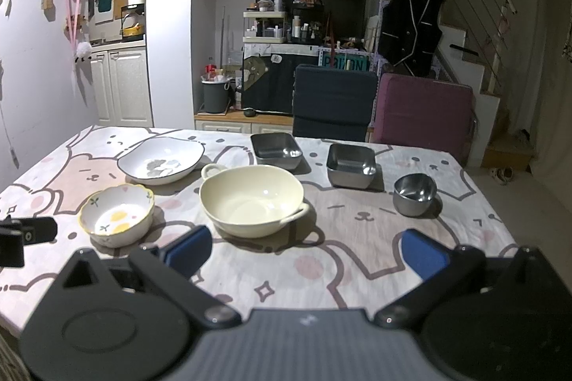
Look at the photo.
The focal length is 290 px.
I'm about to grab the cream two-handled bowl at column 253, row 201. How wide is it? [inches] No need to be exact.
7

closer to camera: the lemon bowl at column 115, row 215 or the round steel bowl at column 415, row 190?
lemon bowl

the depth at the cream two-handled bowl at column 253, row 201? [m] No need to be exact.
0.56

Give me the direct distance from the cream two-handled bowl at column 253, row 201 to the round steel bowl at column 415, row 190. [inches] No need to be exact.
13

